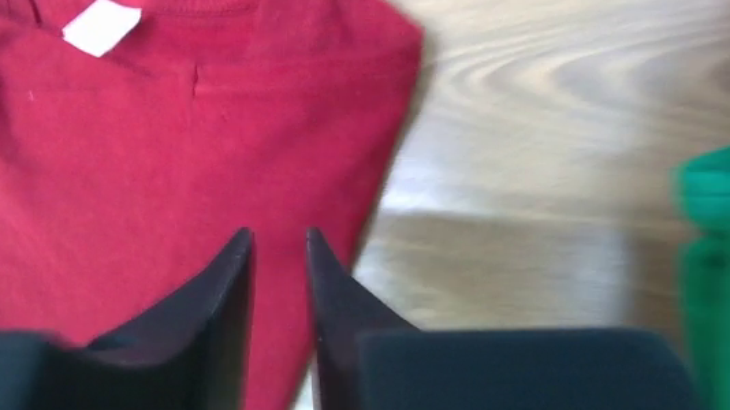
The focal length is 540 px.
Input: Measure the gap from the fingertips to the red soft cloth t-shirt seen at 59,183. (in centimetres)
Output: around 15.0 centimetres
